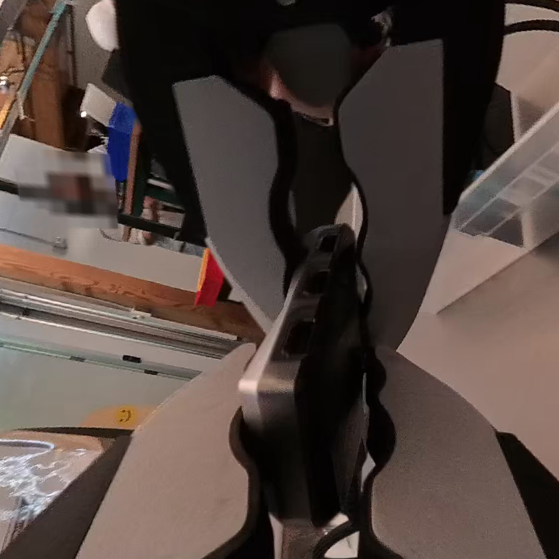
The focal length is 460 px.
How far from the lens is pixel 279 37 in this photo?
0.143m

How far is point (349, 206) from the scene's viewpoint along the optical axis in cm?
86.9

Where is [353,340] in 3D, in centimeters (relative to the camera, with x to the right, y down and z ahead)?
(2.1, 1.8, 12.2)

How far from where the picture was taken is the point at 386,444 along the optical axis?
0.088 meters

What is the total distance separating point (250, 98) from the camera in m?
0.136

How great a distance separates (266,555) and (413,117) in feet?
0.358

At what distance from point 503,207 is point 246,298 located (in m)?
0.270

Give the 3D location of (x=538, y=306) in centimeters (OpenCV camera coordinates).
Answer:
(21.4, 2.5, 36.3)

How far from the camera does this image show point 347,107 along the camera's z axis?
130 mm

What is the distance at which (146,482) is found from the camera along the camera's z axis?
7.9 cm

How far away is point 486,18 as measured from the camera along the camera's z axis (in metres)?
0.118

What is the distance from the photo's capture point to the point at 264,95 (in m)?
0.138

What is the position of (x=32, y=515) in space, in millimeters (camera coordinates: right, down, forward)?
(-238, 232, 430)

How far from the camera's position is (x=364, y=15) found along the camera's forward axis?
12.3 centimetres
